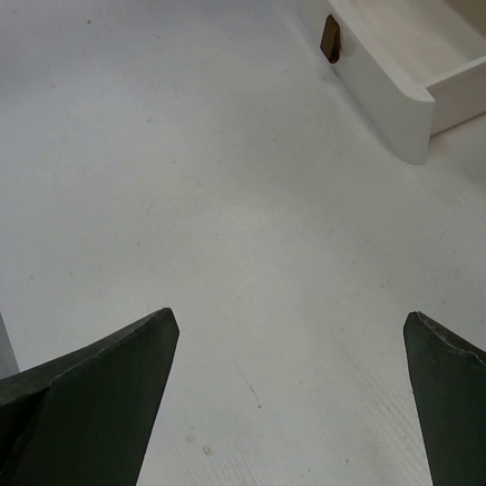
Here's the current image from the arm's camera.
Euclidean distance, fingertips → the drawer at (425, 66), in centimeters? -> 37.6 cm.
